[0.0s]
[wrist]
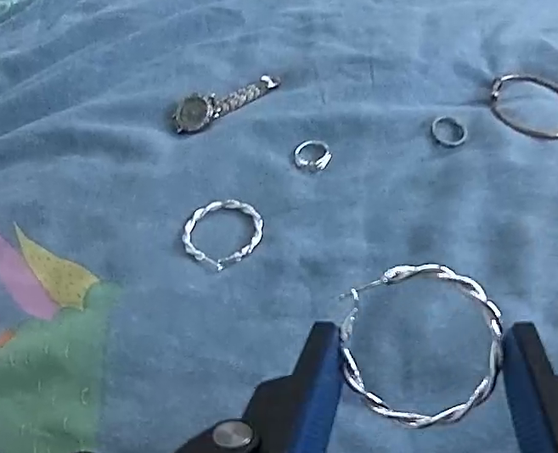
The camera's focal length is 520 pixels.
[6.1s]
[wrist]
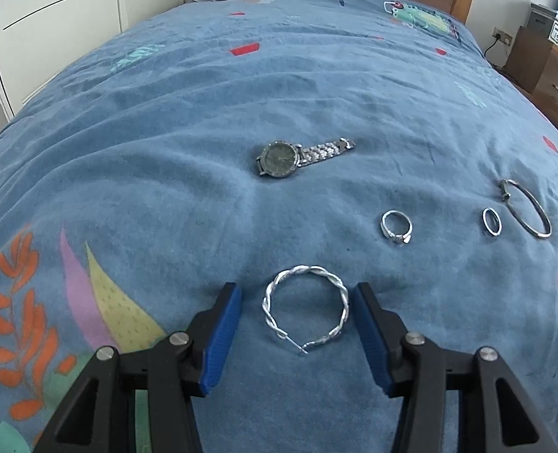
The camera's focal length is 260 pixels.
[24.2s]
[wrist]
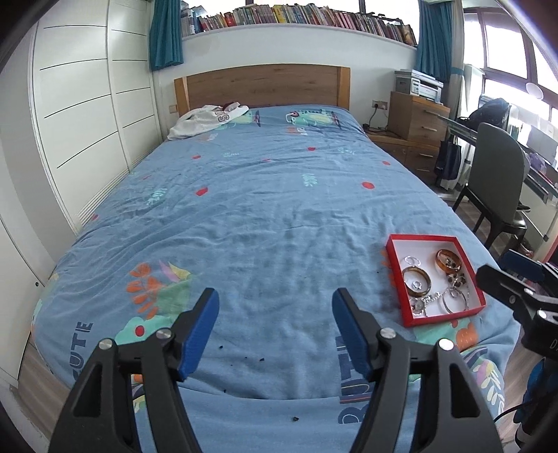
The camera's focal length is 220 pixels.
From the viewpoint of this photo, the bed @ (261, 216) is 53.6 cm away.
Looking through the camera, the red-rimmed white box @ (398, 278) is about 35.8 cm away.
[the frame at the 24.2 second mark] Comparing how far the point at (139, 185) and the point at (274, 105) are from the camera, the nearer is the point at (139, 185).
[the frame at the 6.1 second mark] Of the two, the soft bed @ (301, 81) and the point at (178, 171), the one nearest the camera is the point at (178, 171).
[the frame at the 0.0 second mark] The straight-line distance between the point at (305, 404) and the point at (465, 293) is 15.5 cm.
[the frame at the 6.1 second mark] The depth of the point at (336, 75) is 23.3 cm.
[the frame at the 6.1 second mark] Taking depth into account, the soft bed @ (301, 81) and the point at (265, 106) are 5.7 cm apart.
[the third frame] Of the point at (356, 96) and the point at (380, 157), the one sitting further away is the point at (356, 96).
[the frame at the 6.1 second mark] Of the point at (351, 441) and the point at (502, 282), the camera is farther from the point at (502, 282).
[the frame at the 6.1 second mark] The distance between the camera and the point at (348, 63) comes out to 26.8 cm.
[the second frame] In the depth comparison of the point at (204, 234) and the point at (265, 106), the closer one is the point at (204, 234).
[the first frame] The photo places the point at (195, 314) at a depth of 23.4 cm.
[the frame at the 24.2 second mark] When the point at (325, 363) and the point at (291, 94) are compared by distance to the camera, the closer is the point at (325, 363).
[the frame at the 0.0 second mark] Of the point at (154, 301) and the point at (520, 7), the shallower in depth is the point at (154, 301).
